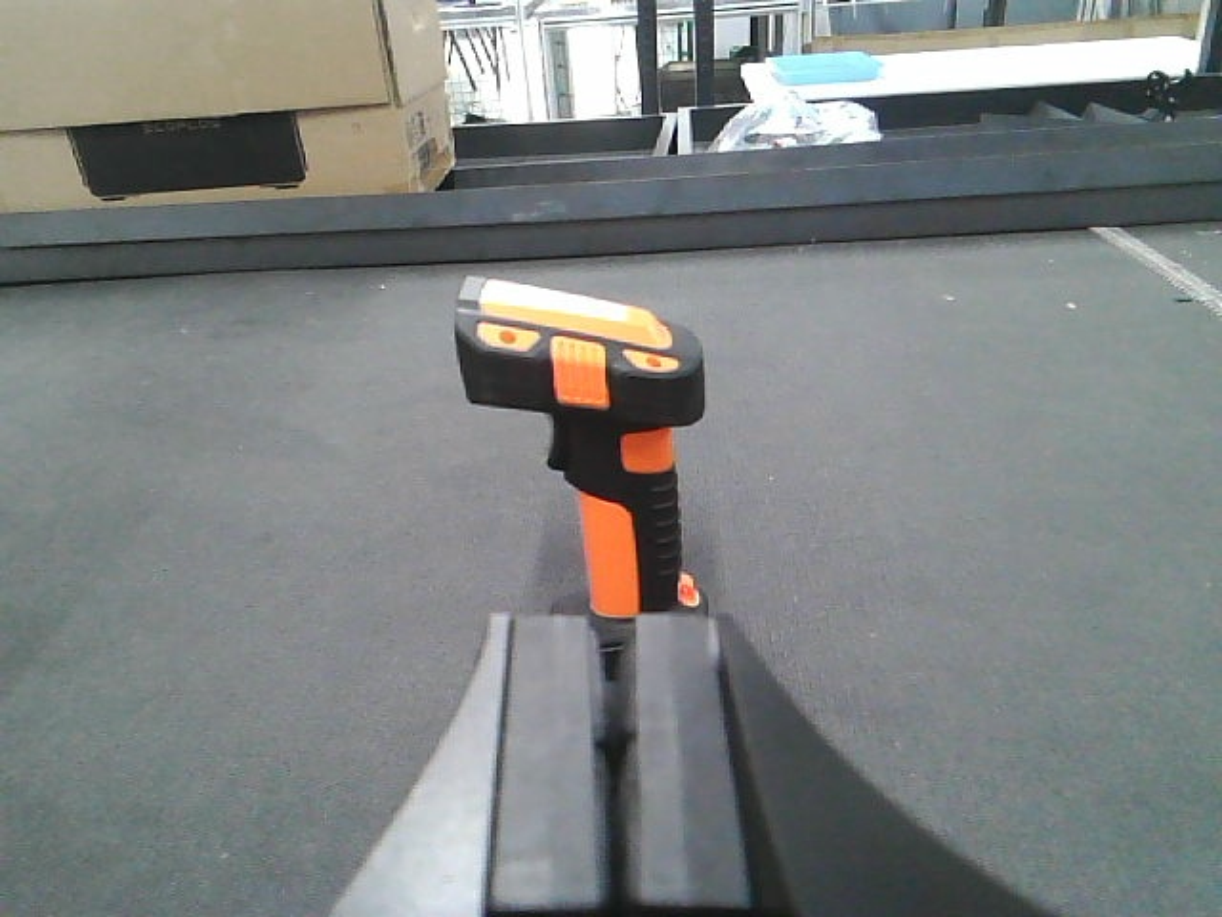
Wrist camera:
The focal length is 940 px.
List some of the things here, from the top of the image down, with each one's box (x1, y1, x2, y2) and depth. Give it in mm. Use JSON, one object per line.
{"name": "brown cardboard box", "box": [0, 0, 453, 212], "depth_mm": 995}
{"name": "clear plastic bag", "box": [708, 92, 882, 153], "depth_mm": 1709}

